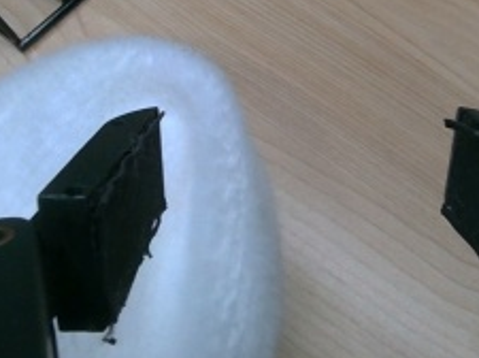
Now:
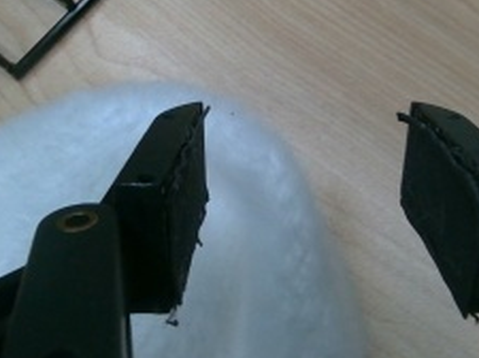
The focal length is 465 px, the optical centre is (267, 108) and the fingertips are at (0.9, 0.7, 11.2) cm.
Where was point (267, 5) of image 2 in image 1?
[211, 3]
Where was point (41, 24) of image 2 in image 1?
[41, 13]
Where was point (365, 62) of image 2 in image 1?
[282, 41]
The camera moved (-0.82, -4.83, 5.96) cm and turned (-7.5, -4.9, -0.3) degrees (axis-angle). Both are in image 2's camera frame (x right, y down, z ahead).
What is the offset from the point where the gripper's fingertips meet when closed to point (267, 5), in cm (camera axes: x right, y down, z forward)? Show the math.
In image 1: (211, 3)
Lens distortion: small
With the camera's turn undone = (211, 3) rotated by (7.5, 4.9, 0.3) degrees = (250, -63)
Disparity in y = -63 − 5 = -68 px
Pixels from centre = -63 − 108 = -171 px
Depth = (focal length × move down − pixels from centre × move ahead) / disparity = (465 × (-4.83) − (-171) × 5.96) / (-68) = (-2245.95 − (-1019.16)) / (-68) = -1226.79 / (-68) = 18.0 cm
Right of the camera = (x − centre x) × depth / focal length = (267 − 267) × 18.0 / 465 = 0.0 cm
Down from the camera = (y − centre y) × depth / focal length = (5 − 108) × 18.0 / 465 = -4.0 cm
Offset = (right, down, depth) − fingertips = (0.0, -4.0, 18.0) − (0.9, 0.7, 11.2) = (-0.9, -4.7, 6.8) cm
Would closing now pinch that exact spot? no
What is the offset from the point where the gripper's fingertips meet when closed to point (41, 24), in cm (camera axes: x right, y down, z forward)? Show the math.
In image 1: (41, 13)
Lens distortion: small
With the camera's turn undone = (41, 13) rotated by (7.5, 4.9, 0.3) degrees = (82, -49)
Disparity in y = -49 − 24 = -73 px
Pixels from centre = -49 − 108 = -157 px
Depth = (focal length × move down − pixels from centre × move ahead) / disparity = (465 × (-4.83) − (-157) × 5.96) / (-73) = (-2245.95 − (-935.72)) / (-73) = -1310.23 / (-73) = 17.9 cm
Right of the camera = (x − centre x) × depth / focal length = (41 − 267) × 17.9 / 465 = -8.7 cm
Down from the camera = (y − centre y) × depth / focal length = (24 − 108) × 17.9 / 465 = -3.2 cm
Offset = (right, down, depth) − fingertips = (-8.7, -3.2, 17.9) − (0.9, 0.7, 11.2) = (-9.6, -3.9, 6.7) cm
Would closing now pinch that exact spot? no
